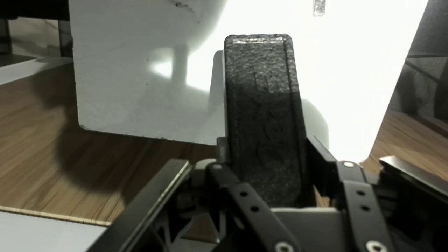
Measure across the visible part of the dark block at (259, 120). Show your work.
Actual size ≈ 4.8 cm
Opposite edges: (225, 122), (303, 118)
Size in pixels = √((303 − 225)² + (122 − 118)²) = 78 px
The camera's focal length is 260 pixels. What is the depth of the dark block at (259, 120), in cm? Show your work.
Depth = focal length × actual size ÷ size in pixels = 260 × 4.8 ÷ 78 = 16.0 cm
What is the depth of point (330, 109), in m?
0.243
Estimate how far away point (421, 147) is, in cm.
80.7
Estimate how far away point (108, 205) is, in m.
0.398
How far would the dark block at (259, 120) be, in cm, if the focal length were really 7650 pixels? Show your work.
Depth = focal length × actual size ÷ size in pixels = 7650 × 4.8 ÷ 78 = 470.8 cm
